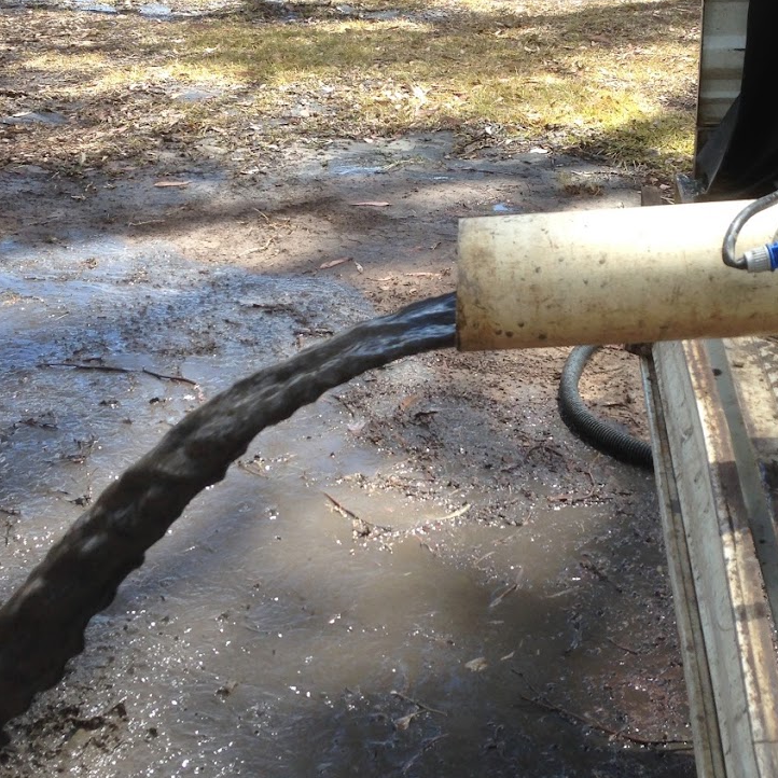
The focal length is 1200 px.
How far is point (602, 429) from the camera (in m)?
3.354
